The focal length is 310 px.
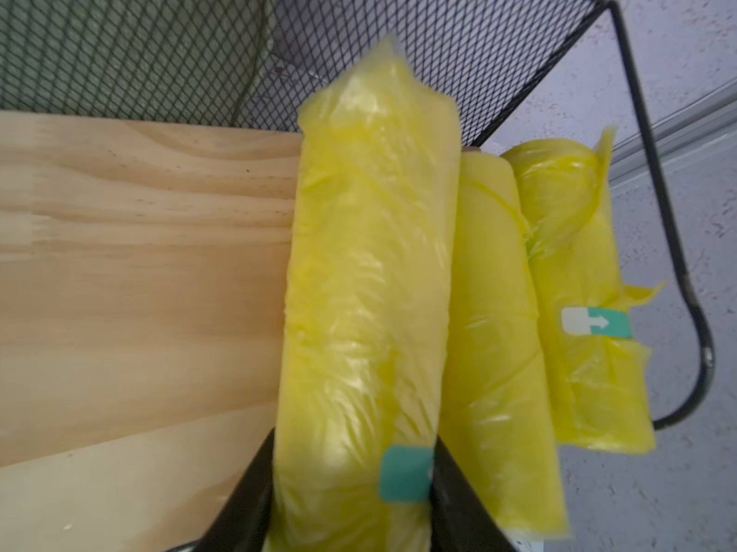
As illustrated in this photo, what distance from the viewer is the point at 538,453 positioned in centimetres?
10.5

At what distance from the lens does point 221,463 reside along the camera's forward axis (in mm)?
110

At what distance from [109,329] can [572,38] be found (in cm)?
22.8

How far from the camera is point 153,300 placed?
11.2 cm

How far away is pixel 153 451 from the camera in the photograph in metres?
0.103

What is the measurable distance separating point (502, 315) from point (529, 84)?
0.126m

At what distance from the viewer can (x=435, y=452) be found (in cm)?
8.3

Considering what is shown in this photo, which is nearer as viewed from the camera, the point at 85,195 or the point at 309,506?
the point at 309,506

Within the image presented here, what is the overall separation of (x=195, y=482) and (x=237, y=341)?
4.7cm

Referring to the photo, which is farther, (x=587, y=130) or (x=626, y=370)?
(x=587, y=130)

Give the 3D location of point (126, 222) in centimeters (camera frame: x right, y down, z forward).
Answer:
(-9.4, -1.9, 11.4)

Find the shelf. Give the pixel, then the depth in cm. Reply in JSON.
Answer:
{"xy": [104, 263], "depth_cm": 10.8}

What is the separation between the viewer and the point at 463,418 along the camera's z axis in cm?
10.9

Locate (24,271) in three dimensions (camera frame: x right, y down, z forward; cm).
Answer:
(-11.8, -0.1, 9.9)

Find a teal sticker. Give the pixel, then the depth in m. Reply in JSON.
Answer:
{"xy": [596, 324], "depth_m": 0.130}

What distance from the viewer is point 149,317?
0.110m

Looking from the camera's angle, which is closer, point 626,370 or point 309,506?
point 309,506

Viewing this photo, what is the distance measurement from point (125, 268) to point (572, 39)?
0.711 feet

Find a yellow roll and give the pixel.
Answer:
(367, 287)

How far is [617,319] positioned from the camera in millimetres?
131
